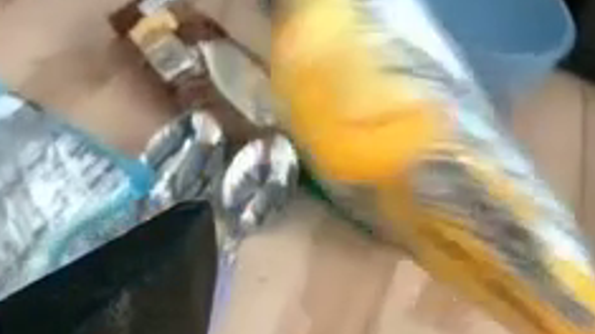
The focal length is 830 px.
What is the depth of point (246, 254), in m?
0.384
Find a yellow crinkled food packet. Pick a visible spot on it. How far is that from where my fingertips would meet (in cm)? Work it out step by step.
Where the fingertips would meet: at (488, 244), depth ≈ 10.9 cm
Yellow crinkled food packet: at (408, 148), depth ≈ 14.5 cm
Forward = object depth - fingertip depth = 14.5 - 10.9 = 3.6 cm
Right of the fingertips ≈ -1.0 cm
Down from the fingertips ≈ -1.1 cm
Straight-line distance = √(forward² + right² + down²) = √(3.6² + (-1.0)² + (-1.1)²) = 3.9 cm
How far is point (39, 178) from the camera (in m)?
0.316
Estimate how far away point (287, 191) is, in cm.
40.7
